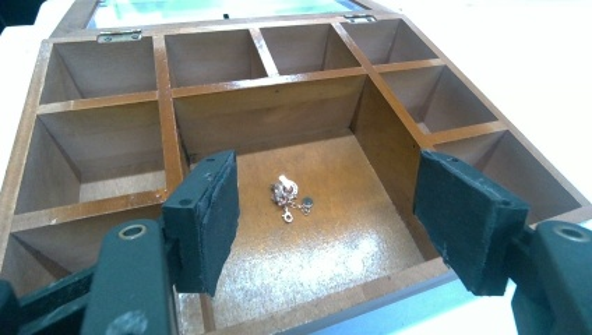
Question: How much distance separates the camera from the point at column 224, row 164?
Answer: About 9.1cm from the camera.

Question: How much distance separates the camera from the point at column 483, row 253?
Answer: About 7.3cm from the camera.

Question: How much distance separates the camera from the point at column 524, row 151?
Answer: About 17.0cm from the camera.

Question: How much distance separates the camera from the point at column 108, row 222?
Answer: About 12.4cm from the camera.

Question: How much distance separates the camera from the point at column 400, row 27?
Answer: About 24.5cm from the camera.

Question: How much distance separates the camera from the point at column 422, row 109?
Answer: About 23.7cm from the camera.

